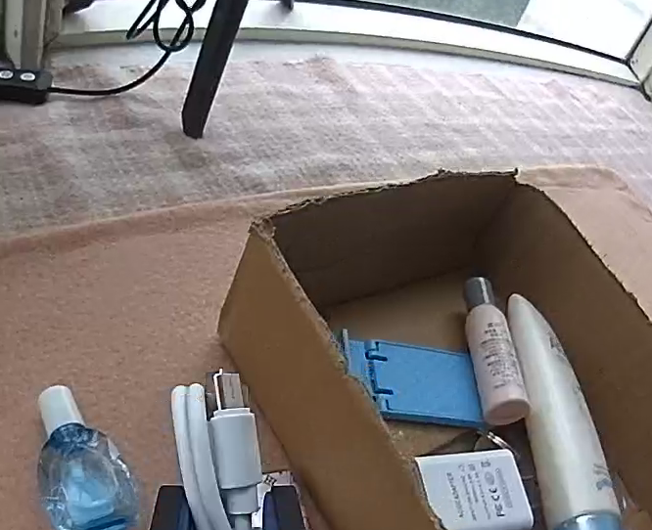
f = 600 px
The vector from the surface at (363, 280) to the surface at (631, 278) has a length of 25.0 centimeters.
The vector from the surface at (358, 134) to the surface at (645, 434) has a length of 25.4 centimeters.
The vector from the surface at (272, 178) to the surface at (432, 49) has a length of 31.2 centimeters.
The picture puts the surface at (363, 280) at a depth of 26.9 centimeters.
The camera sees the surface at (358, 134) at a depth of 39.6 centimeters.
